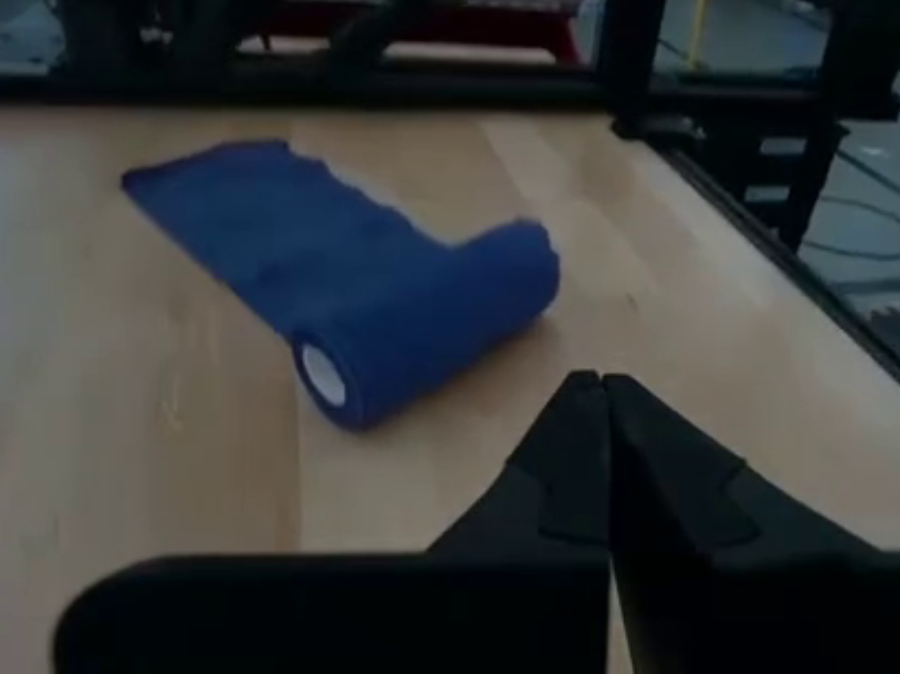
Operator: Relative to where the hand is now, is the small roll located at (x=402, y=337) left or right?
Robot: Hmm, left.
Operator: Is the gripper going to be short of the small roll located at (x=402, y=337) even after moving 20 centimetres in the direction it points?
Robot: no
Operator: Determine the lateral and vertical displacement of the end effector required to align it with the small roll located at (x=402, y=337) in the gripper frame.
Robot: You'd move 5.9 centimetres left and 4.5 centimetres down.
